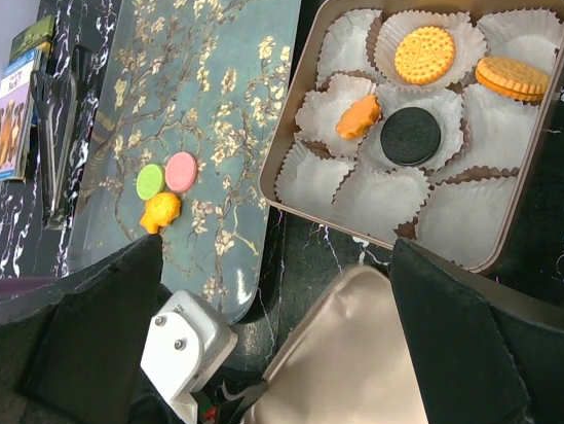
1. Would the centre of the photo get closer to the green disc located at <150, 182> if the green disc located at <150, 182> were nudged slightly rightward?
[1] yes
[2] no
1
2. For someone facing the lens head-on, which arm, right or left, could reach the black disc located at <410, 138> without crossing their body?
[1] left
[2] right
1
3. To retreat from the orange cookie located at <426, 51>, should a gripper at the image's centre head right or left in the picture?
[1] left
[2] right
1
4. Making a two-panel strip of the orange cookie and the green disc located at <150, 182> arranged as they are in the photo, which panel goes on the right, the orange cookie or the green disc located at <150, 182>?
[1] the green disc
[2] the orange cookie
2
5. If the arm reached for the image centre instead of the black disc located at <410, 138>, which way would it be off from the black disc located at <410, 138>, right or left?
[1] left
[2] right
1
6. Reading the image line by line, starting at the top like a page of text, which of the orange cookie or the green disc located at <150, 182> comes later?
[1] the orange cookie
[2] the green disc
2
